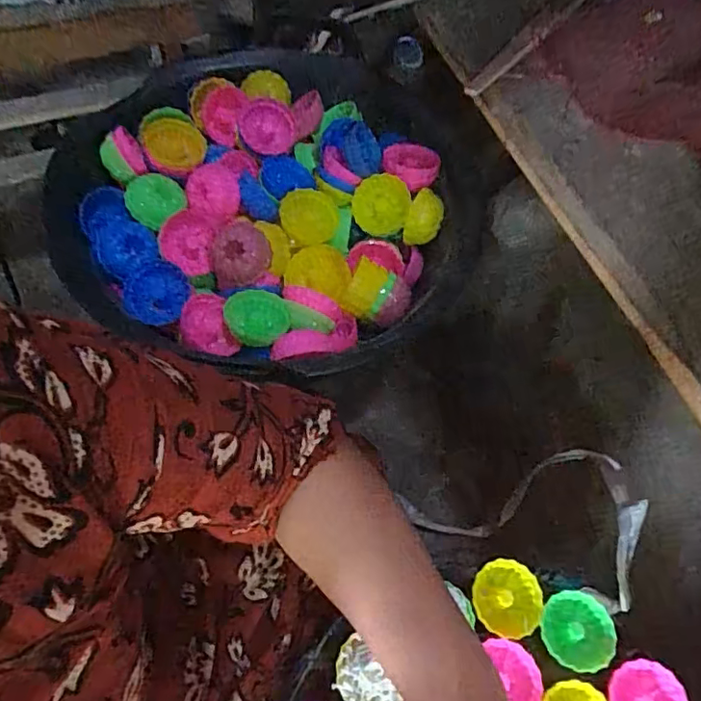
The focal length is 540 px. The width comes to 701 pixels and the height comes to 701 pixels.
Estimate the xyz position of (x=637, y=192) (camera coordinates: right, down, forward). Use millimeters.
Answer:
(241, -133, 455)

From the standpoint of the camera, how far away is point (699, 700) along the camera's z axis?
0.715m

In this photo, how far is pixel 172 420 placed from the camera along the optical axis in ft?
0.857

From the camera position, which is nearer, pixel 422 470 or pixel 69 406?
pixel 69 406

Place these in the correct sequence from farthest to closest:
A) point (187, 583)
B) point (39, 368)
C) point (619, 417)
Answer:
point (619, 417) > point (187, 583) > point (39, 368)

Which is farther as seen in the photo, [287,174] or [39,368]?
[287,174]

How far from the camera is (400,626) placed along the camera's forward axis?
0.943ft

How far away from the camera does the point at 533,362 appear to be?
37.07 inches

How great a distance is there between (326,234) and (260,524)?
34.9 centimetres

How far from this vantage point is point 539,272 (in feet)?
3.242

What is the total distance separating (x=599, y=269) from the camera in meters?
0.432

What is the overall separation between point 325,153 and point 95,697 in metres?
0.534

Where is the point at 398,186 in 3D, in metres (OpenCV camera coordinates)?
(0.050, -0.173, 0.570)

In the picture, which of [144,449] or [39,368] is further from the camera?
[144,449]

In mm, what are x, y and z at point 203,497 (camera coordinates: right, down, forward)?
(-74, 74, 273)

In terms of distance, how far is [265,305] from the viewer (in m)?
0.516

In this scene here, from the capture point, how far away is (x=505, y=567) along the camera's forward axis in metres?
0.489

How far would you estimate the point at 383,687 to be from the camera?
0.425m

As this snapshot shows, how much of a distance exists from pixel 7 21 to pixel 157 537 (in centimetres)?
49.8

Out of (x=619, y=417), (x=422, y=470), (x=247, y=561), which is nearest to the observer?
(x=247, y=561)

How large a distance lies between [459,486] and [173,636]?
450mm

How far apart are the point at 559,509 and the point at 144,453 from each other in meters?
0.711
